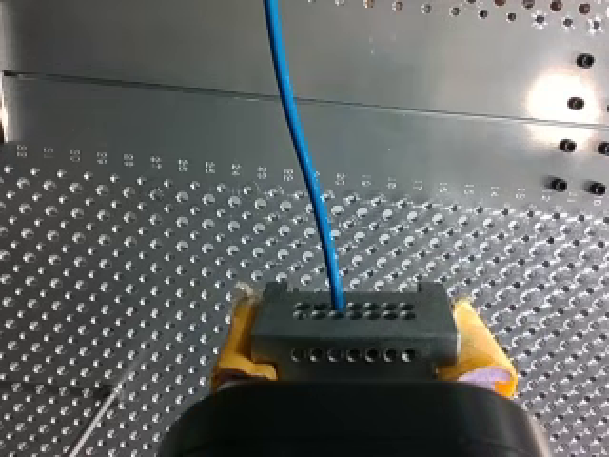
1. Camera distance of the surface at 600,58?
~0.401 m
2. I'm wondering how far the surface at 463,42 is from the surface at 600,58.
~0.099 m
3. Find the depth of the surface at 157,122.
~0.435 m
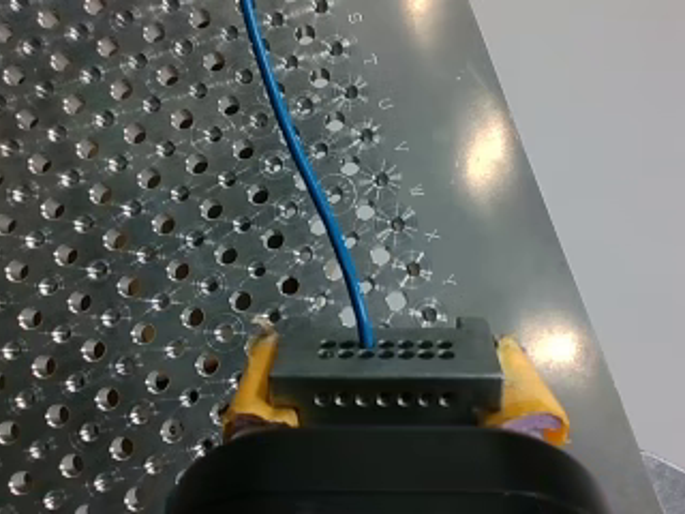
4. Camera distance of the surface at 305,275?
~0.263 m
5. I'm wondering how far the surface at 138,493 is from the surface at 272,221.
~0.118 m
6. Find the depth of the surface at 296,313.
~0.261 m
